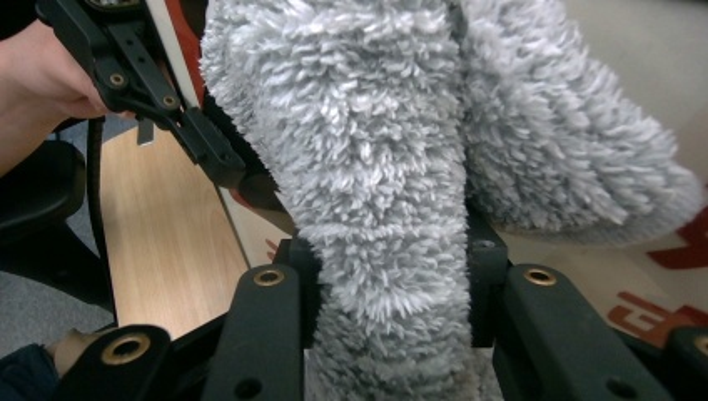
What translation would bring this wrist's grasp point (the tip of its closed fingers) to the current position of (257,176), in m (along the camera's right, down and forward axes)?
(-0.058, -0.019, 0.074)

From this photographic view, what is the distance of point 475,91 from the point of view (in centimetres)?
6.9

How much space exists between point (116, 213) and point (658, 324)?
48.0 cm

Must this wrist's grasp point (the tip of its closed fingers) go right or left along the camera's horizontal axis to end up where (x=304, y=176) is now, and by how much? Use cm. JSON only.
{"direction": "left", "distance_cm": 1.9}

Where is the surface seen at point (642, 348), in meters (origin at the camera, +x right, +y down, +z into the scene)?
(0.051, 0.026, 0.063)

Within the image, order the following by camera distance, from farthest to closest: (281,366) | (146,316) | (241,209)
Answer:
(146,316) > (241,209) > (281,366)

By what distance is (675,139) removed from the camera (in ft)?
0.21

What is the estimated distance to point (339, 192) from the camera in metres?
0.07

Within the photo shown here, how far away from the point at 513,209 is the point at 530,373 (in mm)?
35

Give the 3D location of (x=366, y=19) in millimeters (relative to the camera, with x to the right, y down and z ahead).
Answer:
(2, -32, 64)

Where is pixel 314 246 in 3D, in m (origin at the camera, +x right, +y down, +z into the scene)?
(-0.008, 0.010, 0.076)

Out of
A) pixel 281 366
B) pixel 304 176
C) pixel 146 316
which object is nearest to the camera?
pixel 281 366

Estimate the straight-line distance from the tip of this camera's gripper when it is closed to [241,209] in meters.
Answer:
0.13

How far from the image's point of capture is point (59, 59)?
20.5 centimetres

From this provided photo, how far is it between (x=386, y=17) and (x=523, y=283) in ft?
0.18

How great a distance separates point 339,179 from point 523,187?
0.130ft

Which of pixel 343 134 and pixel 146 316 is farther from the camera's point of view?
pixel 146 316

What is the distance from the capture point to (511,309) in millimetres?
69

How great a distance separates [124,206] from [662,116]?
0.48 meters

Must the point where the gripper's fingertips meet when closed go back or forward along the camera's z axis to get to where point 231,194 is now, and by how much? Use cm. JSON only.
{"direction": "forward", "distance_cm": 10.4}

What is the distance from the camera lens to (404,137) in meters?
0.07

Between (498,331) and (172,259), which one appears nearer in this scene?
(498,331)

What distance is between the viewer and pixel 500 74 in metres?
0.07

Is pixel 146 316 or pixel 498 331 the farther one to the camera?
pixel 146 316

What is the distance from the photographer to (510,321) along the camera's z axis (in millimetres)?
69

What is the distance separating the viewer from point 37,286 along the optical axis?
1.11m

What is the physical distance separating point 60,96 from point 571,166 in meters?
0.29
